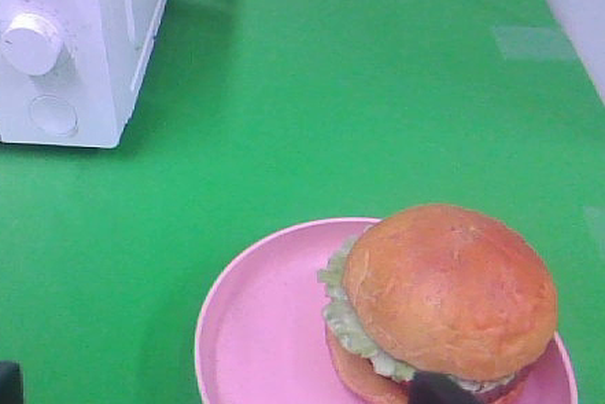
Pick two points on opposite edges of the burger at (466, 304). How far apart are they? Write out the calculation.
Actual size ≈ 11.3 cm
Opposite edges: (326, 326), (556, 291)
Apparent size = √((556 − 326)² + (326 − 291)²) = 233 px
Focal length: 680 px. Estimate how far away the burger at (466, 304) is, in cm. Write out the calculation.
Distance from the camera = focal length × actual size ÷ apparent size = 680 × 11.3 ÷ 233 = 33.0 cm
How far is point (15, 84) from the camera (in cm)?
48.6
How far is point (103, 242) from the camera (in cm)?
47.8
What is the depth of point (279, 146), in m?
0.549
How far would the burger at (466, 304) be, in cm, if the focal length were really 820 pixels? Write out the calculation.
Distance from the camera = focal length × actual size ÷ apparent size = 820 × 11.3 ÷ 233 = 39.8 cm
